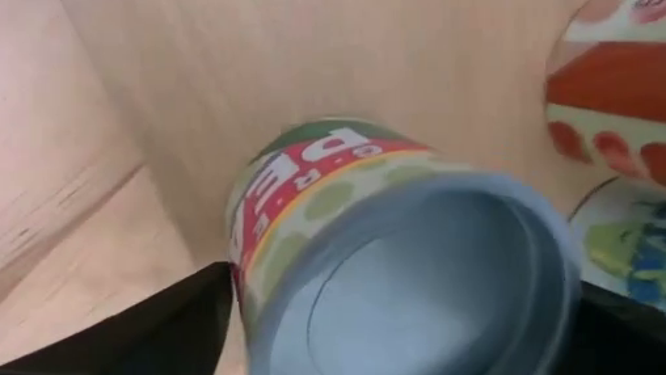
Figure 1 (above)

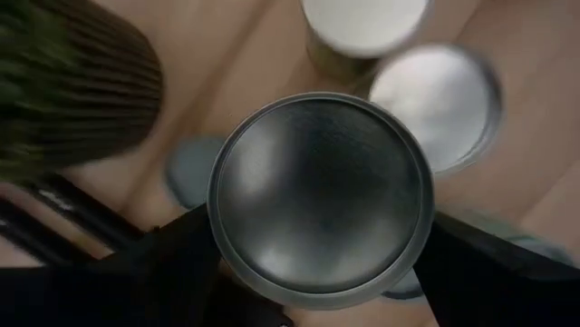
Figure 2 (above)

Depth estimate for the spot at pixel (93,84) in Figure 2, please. Approximately 16.3 centimetres.
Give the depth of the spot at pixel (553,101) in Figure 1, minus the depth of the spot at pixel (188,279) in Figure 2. 6.4 centimetres.
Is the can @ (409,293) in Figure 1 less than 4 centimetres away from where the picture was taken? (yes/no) No.
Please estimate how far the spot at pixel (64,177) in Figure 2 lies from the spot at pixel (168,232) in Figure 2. Approximately 27.1 centimetres.
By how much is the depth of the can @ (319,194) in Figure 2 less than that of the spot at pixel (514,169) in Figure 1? 5.6 centimetres.
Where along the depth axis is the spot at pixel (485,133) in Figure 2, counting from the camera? Approximately 15.8 centimetres.
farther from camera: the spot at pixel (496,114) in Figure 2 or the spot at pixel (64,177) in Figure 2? The spot at pixel (64,177) in Figure 2.
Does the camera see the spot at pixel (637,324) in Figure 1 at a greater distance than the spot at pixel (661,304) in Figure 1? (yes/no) No.
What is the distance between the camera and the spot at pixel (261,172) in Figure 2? Approximately 9.1 centimetres.
